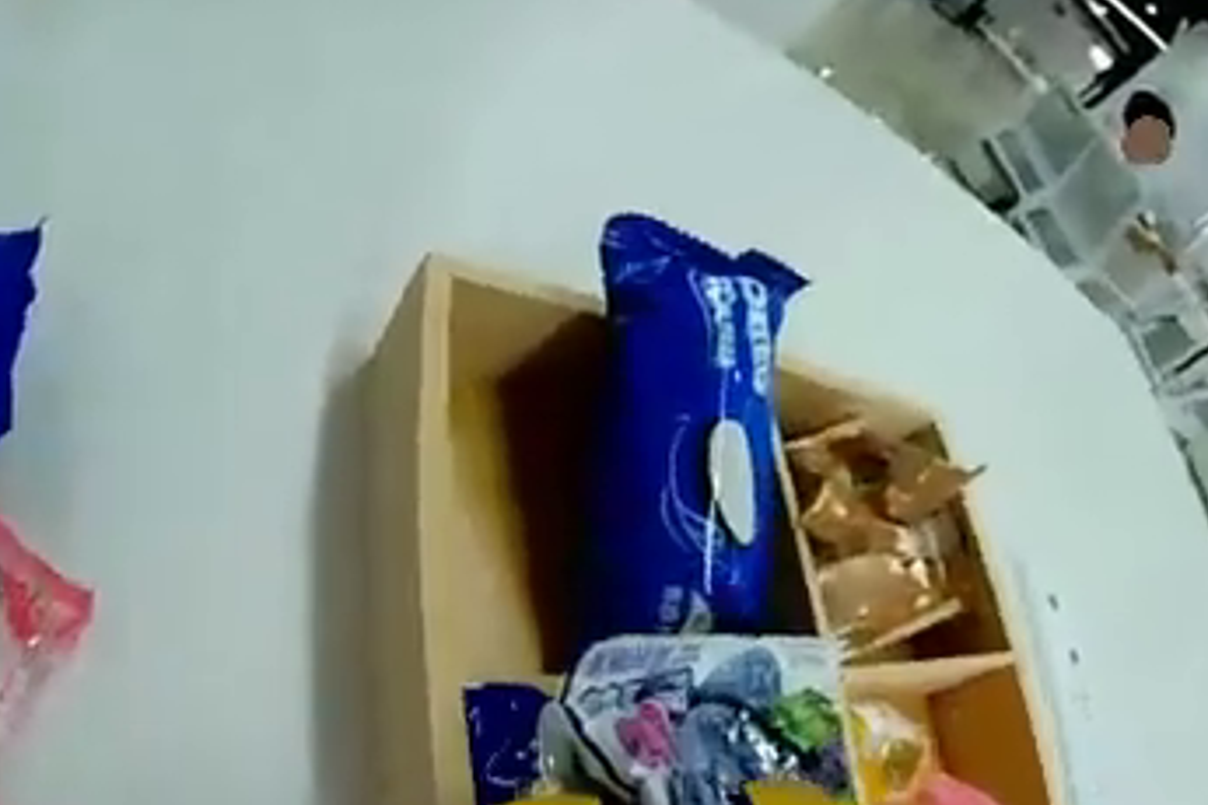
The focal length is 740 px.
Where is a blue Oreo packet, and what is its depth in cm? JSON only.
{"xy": [688, 512], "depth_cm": 16.4}
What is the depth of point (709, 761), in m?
0.12
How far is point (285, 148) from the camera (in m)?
0.21
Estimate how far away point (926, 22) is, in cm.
408.0
